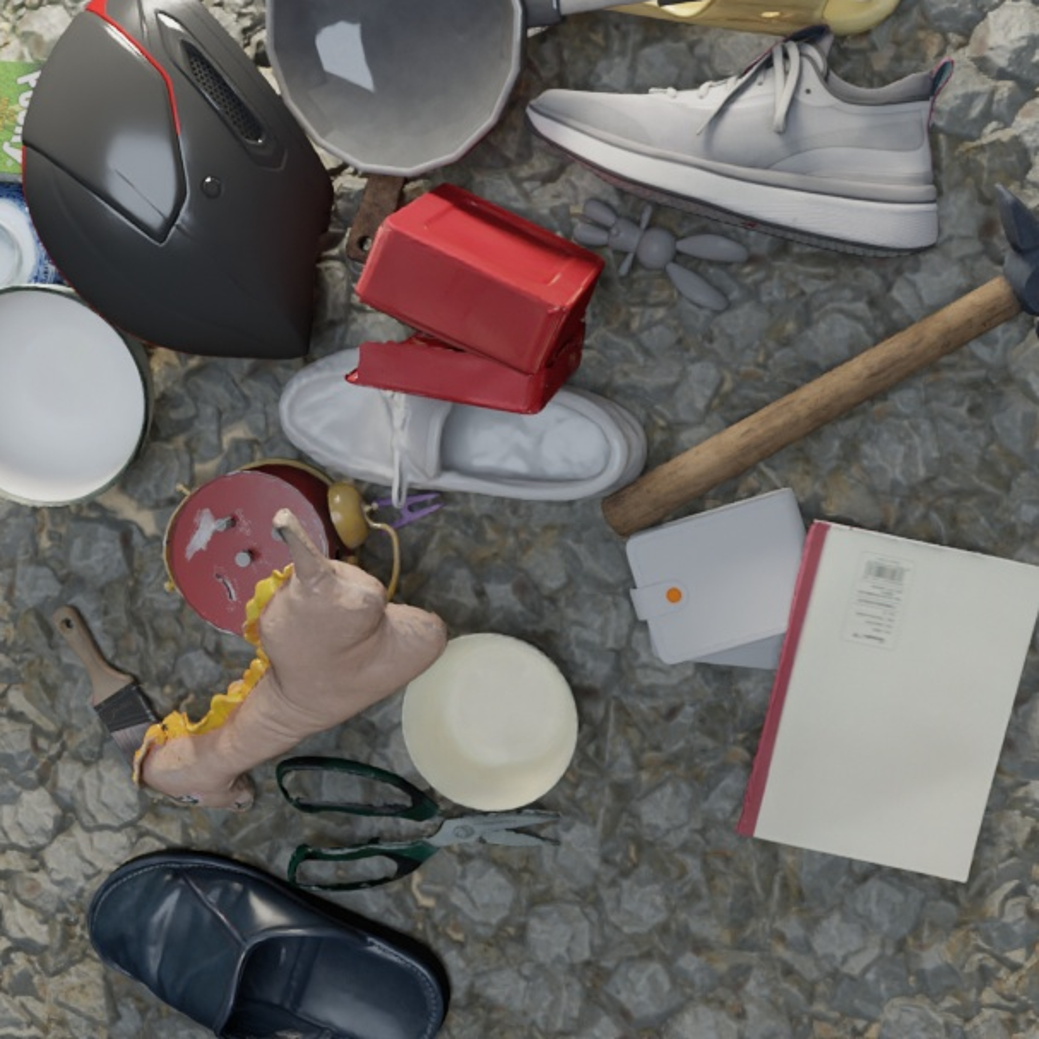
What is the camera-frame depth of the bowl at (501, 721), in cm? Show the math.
Opposite edges: (489, 632), (489, 812)
Real size across the view: about 11.9 cm
Apparent size = 812 - 632 = 180 px
Focal length: about 1570 px
Depth = focal length * real size / apparent size = 1570 * 11.9 / 180 = 103.8 cm
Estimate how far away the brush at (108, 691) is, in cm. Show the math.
Opposite edges: (59, 608), (144, 741)
Real size across the view: about 11.2 cm
Apparent size = sqrt((144 - 59)^2 + (741 - 608)^2) = 158 px
Depth = focal length * real size / apparent size = 1570 * 11.2 / 158 = 111.3 cm
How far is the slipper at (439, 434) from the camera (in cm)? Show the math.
Opposite edges: (279, 401), (641, 471)
Real size across the view: about 24.2 cm
Apparent size = sqrt((641 - 279)^2 + (471 - 401)^2) = 369 px
Depth = focal length * real size / apparent size = 1570 * 24.2 / 369 = 103.0 cm
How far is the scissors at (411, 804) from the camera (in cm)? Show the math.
Opposite edges: (300, 811), (553, 811)
Real size across the view: about 16.9 cm
Apparent size = 553 - 300 = 253 px
Depth = focal length * real size / apparent size = 1570 * 16.9 / 253 = 104.9 cm
